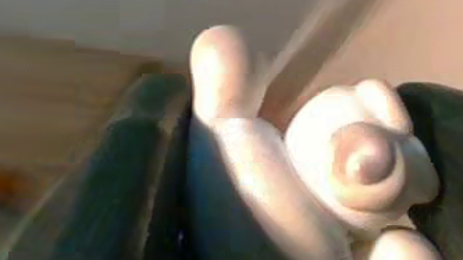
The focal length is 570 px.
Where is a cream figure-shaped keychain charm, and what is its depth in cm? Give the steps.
Location: (303, 245)
Endpoints: (188, 182), (437, 182)
Apparent size = 437 - 188 = 249 px
True size ≈ 3.4 cm
Distance from the camera = focal length · true size / apparent size = 570 · 3.4 / 249 = 7.8 cm
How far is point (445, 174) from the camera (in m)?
0.076
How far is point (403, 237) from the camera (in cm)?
8.1
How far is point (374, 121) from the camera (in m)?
0.078
